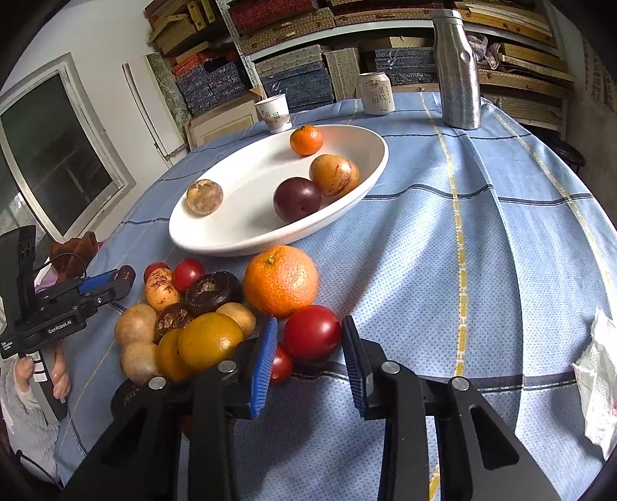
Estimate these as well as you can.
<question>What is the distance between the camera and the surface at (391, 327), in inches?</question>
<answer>5.0</answer>
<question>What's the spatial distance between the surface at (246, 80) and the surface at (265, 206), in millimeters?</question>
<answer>1428</answer>
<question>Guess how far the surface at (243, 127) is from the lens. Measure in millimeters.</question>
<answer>1234</answer>
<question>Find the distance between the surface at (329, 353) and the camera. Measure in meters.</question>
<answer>0.117</answer>
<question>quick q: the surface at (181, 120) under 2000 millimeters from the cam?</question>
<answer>yes</answer>
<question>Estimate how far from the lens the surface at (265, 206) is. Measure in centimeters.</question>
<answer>24.2</answer>
